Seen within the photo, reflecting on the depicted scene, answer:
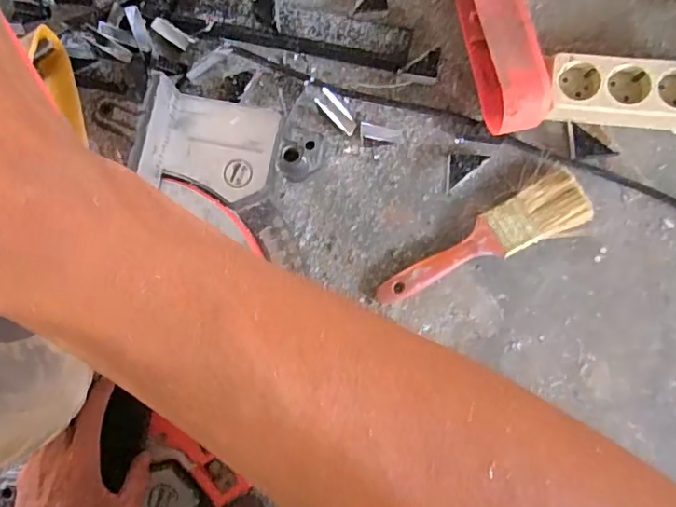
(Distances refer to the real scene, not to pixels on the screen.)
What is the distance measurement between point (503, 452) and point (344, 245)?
0.460 metres

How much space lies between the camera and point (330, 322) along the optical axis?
140mm

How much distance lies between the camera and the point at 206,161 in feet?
1.732

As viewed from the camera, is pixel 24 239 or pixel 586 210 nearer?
pixel 24 239

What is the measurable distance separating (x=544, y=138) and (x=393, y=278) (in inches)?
8.37

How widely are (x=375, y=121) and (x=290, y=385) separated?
1.663ft

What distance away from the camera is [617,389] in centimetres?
57.5

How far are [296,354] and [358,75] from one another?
1.739 ft

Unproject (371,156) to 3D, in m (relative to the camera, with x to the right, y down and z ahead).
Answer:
(0.033, -0.103, 0.601)

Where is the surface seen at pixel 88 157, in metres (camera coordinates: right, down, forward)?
(-0.064, -0.024, 0.138)

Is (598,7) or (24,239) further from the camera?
(598,7)

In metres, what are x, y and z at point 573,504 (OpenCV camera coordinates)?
(0.053, 0.057, 0.137)

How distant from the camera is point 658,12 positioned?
1.995ft

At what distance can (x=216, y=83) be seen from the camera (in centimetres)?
60.8

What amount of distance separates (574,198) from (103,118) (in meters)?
0.492

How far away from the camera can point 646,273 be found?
587 millimetres

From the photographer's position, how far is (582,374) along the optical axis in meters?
0.576

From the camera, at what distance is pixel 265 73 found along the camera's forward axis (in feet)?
1.981

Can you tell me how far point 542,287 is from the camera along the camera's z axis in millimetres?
587

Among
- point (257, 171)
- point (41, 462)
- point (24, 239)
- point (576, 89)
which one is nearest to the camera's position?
point (24, 239)

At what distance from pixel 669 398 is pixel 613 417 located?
0.053 meters

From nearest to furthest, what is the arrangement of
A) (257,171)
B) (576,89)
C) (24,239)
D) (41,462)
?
(24,239), (41,462), (257,171), (576,89)
